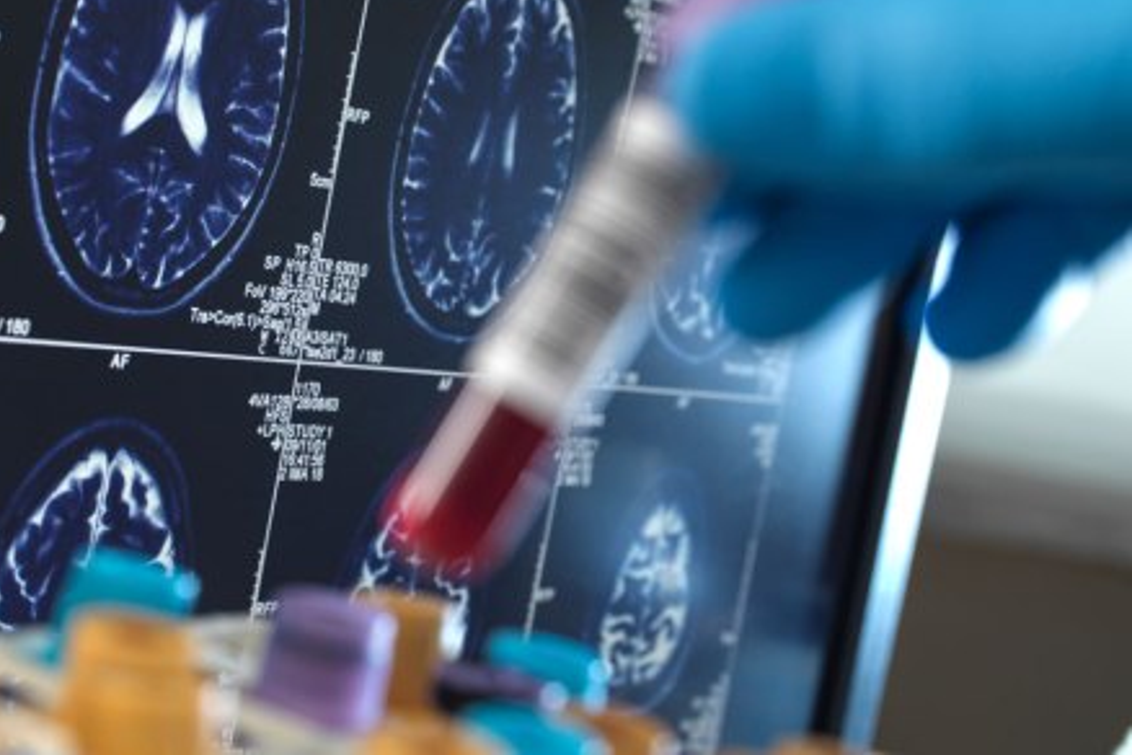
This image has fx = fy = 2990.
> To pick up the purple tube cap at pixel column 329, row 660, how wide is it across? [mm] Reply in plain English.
The purple tube cap at pixel column 329, row 660: about 17 mm.
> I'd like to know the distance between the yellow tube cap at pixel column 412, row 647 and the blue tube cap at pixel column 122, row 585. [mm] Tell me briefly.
Somewhere around 37 mm.
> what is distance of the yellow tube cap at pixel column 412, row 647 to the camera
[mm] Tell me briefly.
Looks like 367 mm.
